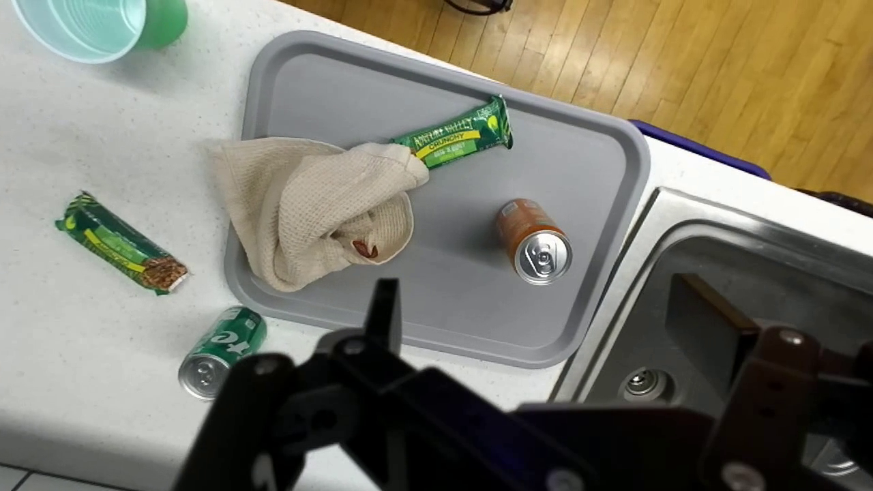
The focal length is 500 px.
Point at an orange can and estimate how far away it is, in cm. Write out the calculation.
Location: (525, 228)
Edges: (510, 261), (553, 222)
Span in the image = √((553 − 510)² + (261 − 222)²) = 58 px
Actual span ≈ 5.2 cm
Distance from the camera = focal length × actual span / span in the image = 500 × 5.2 / 58 = 44.8 cm
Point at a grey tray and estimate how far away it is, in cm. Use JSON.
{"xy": [505, 334], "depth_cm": 59.7}
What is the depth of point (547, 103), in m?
0.496
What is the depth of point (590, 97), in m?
1.344
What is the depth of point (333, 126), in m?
0.505
